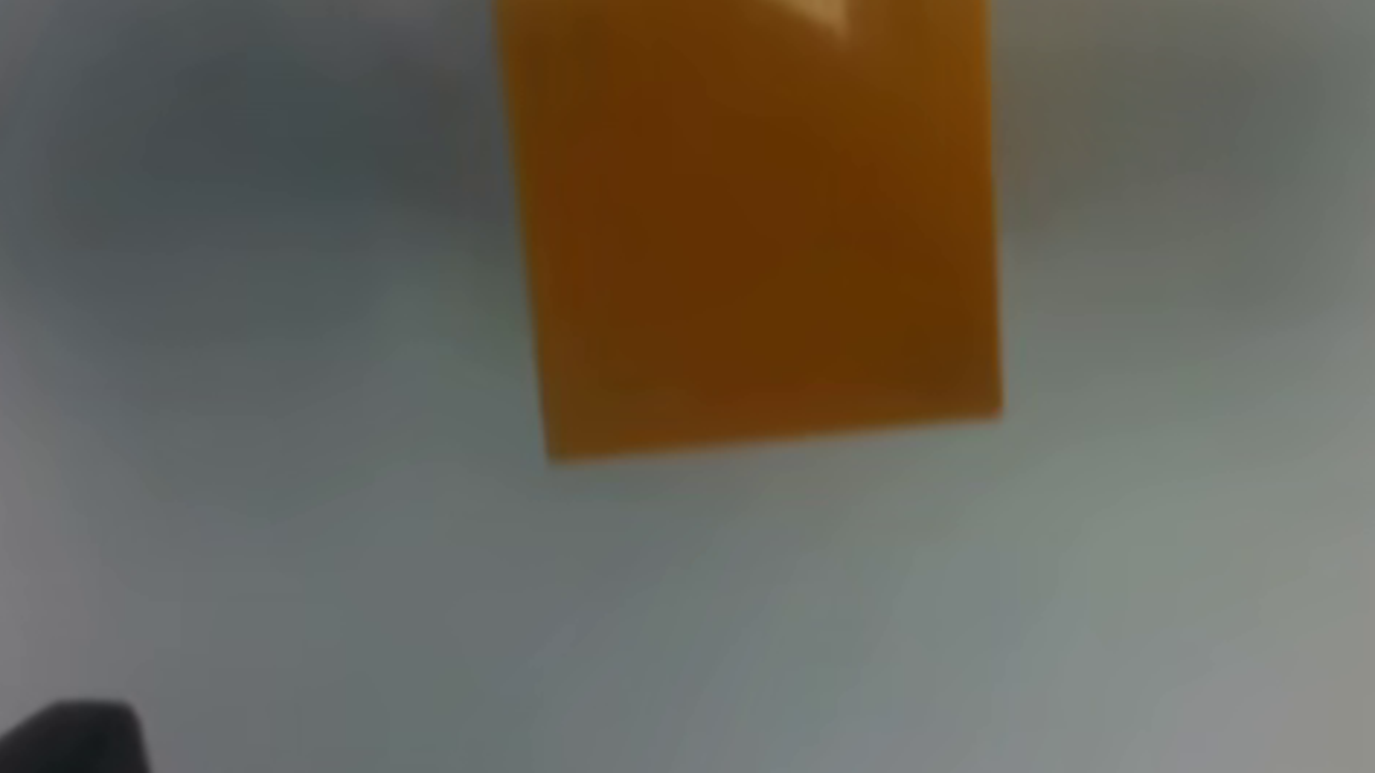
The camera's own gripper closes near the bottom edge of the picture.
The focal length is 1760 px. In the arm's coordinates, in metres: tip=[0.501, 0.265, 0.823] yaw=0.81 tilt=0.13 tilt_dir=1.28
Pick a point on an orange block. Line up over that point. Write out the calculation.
Orange block: at (751, 123)
Where the gripper would land: (767, 367)
Error right in the picture ~ -0.005 m
Error up in the picture ~ 0.037 m
Picture right, in the arm's axes = (cos(yaw), sin(yaw)) = (cos(0.81), sin(0.81)) = (0.689, 0.724)
Picture up, in the arm's axes = (-sin(yaw), cos(yaw)) = (-0.724, 0.689)
Move = error right * picture right + error up * picture up = -0.005 * (0.689, 0.724) + 0.037 * (-0.724, 0.689) = (-0.030, 0.022) m
Target = tip + move = (0.501, 0.265) + (-0.030, 0.022) = (0.471, 0.287) m
Distance to move = sqrt((-0.030)**2 + 0.022**2) = 0.037 m
Already lined up (within 0.02 m)? 0.037 >= 0.02, so no
